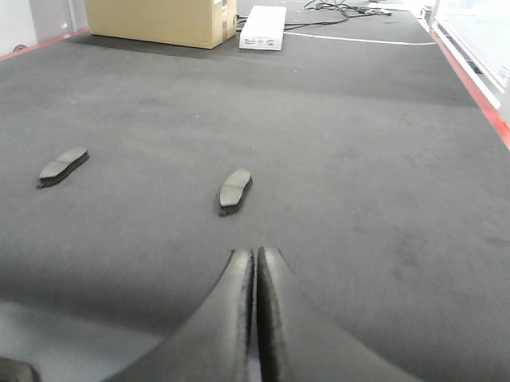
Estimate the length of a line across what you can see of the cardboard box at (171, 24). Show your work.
True size: about 51.2 cm
Endpoints: (88, 24), (235, 24)
Size in pixels = 235 - 88 = 147 px
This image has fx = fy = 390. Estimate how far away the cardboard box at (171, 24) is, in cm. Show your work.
Distance = focal length * true size / size in pixels = 390 * 51.2 / 147 = 135.8 cm
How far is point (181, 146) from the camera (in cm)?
67.4
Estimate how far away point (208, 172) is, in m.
0.610
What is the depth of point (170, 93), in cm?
83.1
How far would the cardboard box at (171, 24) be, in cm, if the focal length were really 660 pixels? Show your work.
Distance = focal length * true size / size in pixels = 660 * 51.2 / 147 = 229.9 cm
